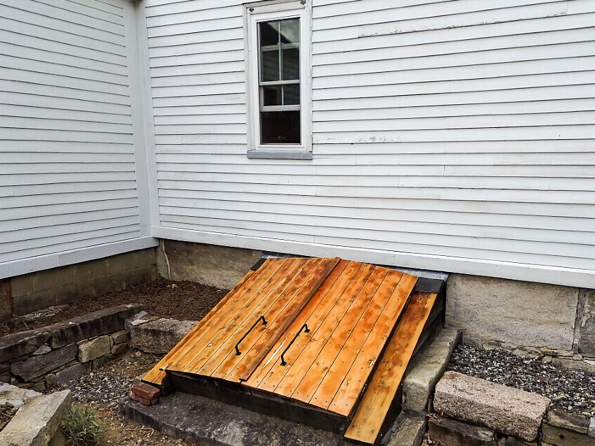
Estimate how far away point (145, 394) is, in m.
3.329
